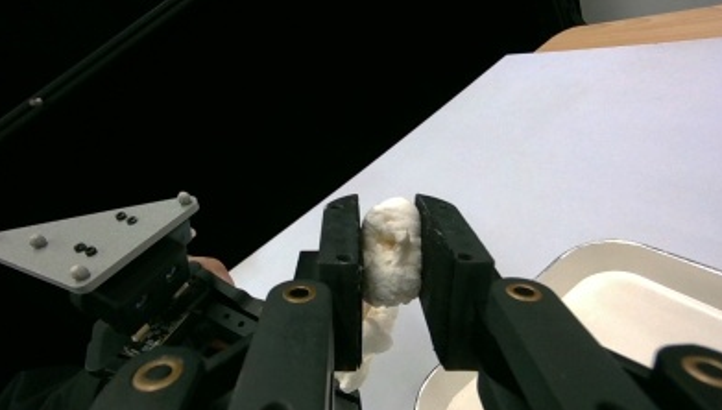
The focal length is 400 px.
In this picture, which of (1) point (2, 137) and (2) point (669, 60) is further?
(1) point (2, 137)

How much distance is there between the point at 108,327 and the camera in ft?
0.567

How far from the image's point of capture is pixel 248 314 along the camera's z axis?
180 mm

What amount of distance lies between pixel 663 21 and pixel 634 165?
260mm

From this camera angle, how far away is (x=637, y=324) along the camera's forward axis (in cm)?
19.6

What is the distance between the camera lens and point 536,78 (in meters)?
0.465

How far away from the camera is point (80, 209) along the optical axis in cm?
99.0

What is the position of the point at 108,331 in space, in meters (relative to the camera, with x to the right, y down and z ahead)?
(-0.110, 0.055, 0.172)

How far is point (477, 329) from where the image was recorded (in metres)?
0.077

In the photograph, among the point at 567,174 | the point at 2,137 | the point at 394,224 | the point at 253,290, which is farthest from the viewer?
the point at 2,137

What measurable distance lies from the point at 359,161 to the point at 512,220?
0.900 metres

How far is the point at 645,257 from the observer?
0.205m

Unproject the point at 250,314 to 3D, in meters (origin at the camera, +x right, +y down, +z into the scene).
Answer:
(-0.050, 0.050, 0.180)

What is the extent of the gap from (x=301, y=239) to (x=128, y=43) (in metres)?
0.776

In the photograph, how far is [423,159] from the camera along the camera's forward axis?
0.461 metres

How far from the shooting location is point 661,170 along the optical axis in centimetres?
26.2

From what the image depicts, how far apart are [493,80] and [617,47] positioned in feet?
0.477

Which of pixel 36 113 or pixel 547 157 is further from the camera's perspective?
pixel 36 113

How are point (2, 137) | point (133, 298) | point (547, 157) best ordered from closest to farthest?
1. point (133, 298)
2. point (547, 157)
3. point (2, 137)

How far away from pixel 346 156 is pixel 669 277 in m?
1.004

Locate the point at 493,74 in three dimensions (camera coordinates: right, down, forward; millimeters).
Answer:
(179, -176, 544)

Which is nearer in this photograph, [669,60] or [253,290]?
[669,60]

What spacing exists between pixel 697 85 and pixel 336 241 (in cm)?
35.1
